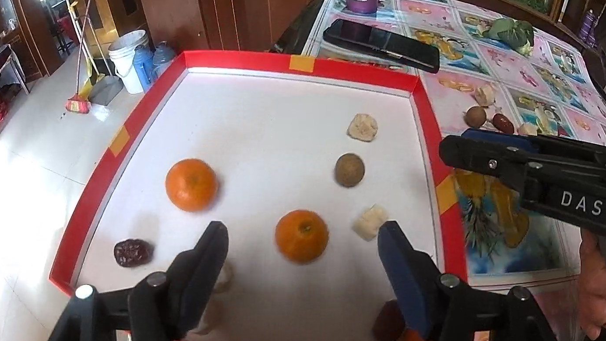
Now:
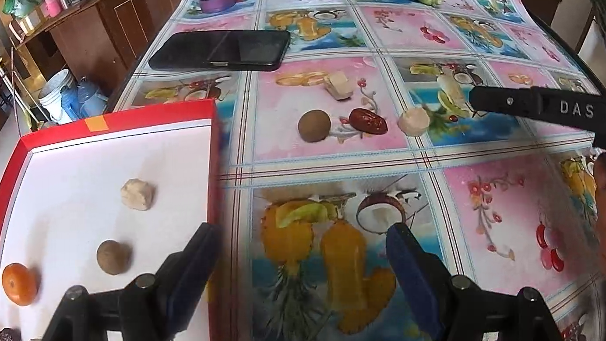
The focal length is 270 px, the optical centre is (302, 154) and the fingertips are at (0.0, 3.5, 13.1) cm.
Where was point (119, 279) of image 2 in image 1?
[357, 192]
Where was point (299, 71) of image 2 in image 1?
[452, 79]
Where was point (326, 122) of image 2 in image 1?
[483, 116]
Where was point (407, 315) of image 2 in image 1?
[537, 242]
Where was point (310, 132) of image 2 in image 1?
[473, 120]
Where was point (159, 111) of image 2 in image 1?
[366, 73]
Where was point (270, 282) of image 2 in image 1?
[465, 208]
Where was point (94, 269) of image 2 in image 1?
[315, 182]
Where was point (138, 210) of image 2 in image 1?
[361, 140]
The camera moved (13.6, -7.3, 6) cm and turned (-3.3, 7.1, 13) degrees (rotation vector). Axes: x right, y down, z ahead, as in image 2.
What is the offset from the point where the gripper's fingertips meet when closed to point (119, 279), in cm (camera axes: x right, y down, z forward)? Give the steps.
Match in image 1: (357, 192)
Lens distortion: too large to triangulate
Estimated depth ≈ 13.7 cm
Right of the camera ≈ -12.4 cm
Down from the camera ≈ 8.5 cm
From the fingertips = (right, down, depth) − fingertips = (-12.4, 8.5, 13.7) − (0.0, 3.5, 13.1) = (-12.4, 5.0, 0.6) cm
Is that point where the fingertips would close? no
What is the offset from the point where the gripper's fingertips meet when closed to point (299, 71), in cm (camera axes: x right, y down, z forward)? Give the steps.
Match in image 1: (452, 79)
Lens distortion: too large to triangulate
Estimated depth ≈ 26.7 cm
Right of the camera ≈ -0.2 cm
Down from the camera ≈ -8.6 cm
From the fingertips = (right, down, depth) − fingertips = (-0.2, -8.6, 26.7) − (0.0, 3.5, 13.1) = (-0.2, -12.1, 13.6) cm
Is that point where the fingertips would close? no
